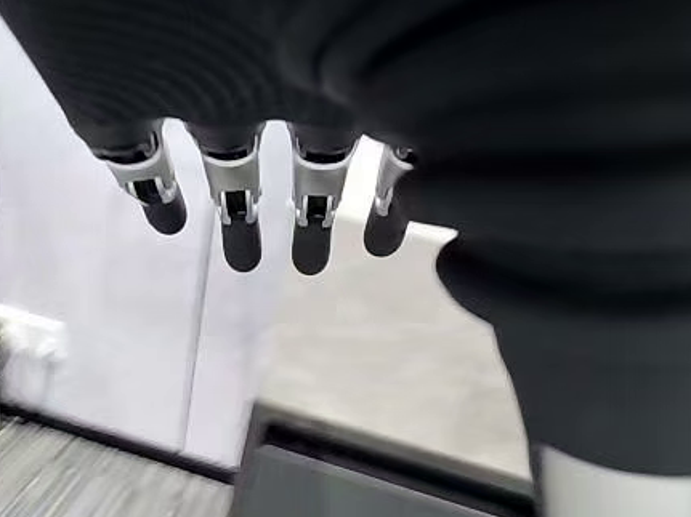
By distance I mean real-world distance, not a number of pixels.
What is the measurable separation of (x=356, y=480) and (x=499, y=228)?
38.5 cm

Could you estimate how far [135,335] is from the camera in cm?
91.9

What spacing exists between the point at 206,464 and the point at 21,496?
344 millimetres

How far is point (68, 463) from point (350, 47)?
1102mm

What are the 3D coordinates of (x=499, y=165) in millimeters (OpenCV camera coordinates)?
(21, -12, 73)

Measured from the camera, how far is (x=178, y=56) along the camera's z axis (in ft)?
0.247

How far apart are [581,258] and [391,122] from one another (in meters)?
0.036

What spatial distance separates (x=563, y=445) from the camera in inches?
4.38

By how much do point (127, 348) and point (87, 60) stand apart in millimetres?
962

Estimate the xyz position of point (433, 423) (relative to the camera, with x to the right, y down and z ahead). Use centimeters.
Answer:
(6.8, 12.8, 38.1)

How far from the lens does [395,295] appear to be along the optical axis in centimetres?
35.4

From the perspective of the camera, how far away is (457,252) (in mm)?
100

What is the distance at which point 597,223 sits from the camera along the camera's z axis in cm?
6.9

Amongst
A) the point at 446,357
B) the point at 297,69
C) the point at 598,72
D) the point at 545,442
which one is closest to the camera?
the point at 598,72

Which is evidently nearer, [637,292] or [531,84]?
[531,84]

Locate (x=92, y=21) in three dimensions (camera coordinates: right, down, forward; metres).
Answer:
(-0.034, -0.031, 0.068)

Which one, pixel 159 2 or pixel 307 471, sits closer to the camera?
pixel 159 2

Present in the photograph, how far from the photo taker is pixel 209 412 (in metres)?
0.944

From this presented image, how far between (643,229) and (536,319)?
1.13 inches

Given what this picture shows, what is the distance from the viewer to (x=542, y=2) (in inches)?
2.14

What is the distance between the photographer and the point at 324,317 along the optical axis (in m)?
0.367

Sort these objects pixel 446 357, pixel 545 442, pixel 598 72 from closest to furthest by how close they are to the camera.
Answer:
pixel 598 72
pixel 545 442
pixel 446 357
